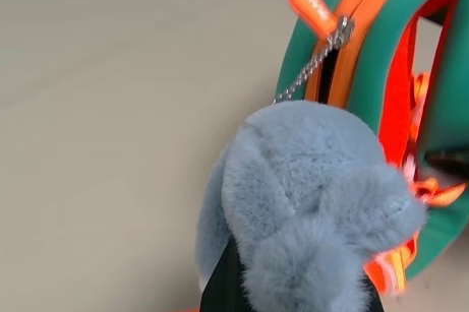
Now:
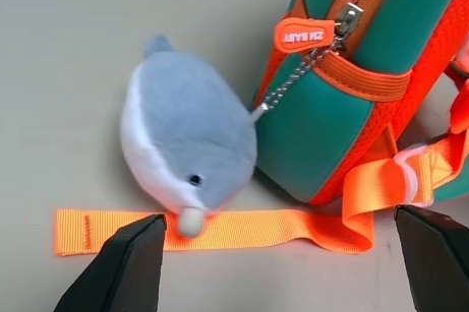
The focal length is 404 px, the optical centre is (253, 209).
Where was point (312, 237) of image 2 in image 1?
hidden
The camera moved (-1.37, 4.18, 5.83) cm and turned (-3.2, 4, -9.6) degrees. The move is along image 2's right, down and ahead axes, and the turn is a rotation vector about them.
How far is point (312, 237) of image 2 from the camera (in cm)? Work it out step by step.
Same point in image 1: hidden, so can't triangulate
Depth ≈ 25.1 cm
